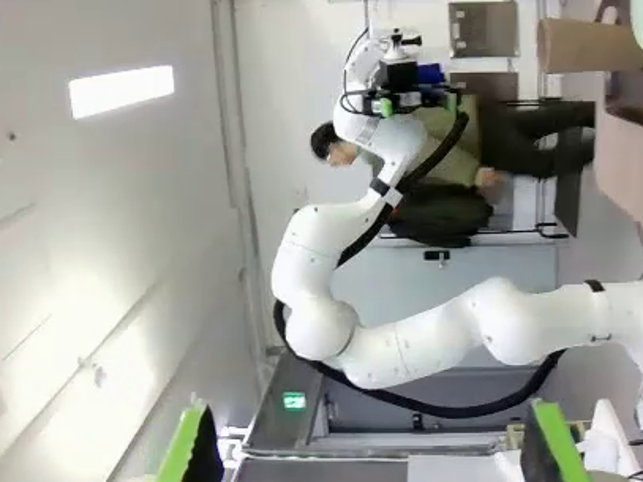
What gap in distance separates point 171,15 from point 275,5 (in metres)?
1.02

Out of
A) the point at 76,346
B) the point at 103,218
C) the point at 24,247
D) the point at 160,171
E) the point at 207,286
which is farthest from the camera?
the point at 207,286

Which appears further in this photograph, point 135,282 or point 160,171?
point 160,171

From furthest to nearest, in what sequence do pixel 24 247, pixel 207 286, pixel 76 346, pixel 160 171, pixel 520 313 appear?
pixel 207 286
pixel 160 171
pixel 76 346
pixel 24 247
pixel 520 313

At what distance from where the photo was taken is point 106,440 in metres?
2.49

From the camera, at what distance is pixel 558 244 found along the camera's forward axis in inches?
161.82

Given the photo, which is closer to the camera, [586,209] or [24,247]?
[24,247]

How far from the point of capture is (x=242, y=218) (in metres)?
4.44

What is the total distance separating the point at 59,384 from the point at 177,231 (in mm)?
1398

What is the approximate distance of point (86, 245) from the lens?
2468 mm

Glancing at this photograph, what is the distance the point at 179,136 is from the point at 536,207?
258.8cm

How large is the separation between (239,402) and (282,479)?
86.5 centimetres

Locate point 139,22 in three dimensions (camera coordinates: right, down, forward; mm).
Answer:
(-1016, -1203, 2921)

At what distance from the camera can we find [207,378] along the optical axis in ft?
12.20

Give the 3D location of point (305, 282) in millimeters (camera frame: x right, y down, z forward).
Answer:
(-28, 73, 1014)

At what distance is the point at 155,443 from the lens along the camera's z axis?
2918 mm

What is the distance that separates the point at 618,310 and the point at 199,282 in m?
3.11

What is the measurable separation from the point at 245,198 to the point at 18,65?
8.660 ft

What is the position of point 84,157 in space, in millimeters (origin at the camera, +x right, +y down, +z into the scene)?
(-1085, -385, 2459)

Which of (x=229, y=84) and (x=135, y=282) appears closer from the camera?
(x=135, y=282)

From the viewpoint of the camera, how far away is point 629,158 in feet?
2.74

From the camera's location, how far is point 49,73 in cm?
220.0

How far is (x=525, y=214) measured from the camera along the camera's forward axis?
4113 millimetres
